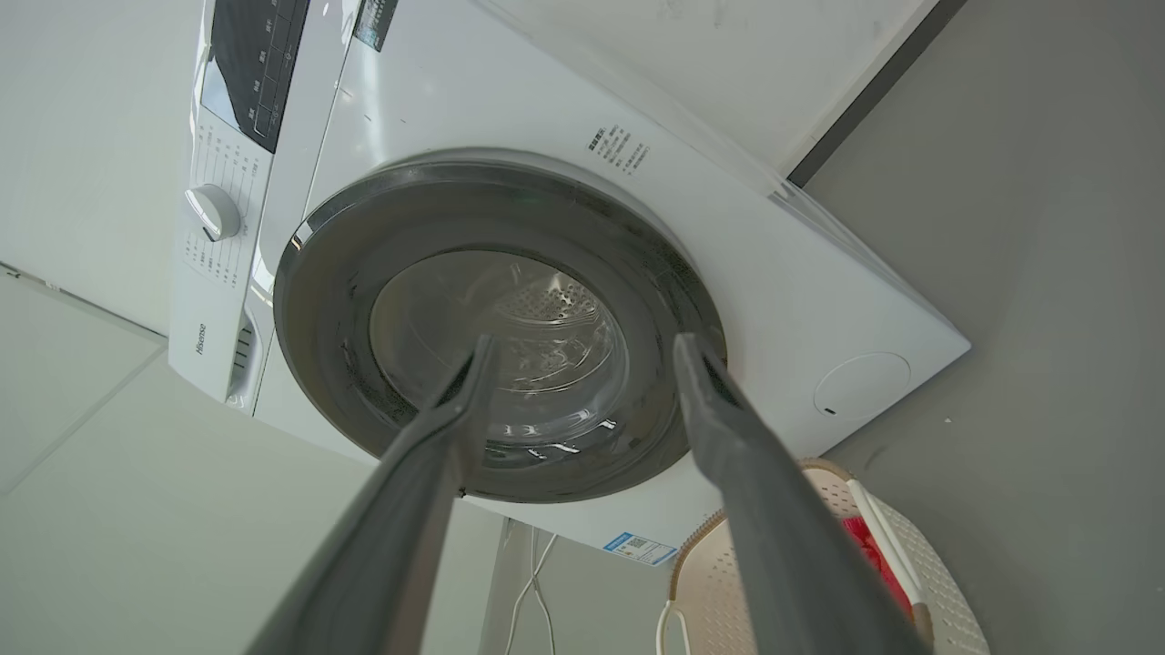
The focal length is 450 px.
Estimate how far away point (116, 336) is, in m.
1.126
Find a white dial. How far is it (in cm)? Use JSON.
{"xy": [215, 212], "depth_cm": 44.7}
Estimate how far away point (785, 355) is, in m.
0.513
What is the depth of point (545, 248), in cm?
41.0
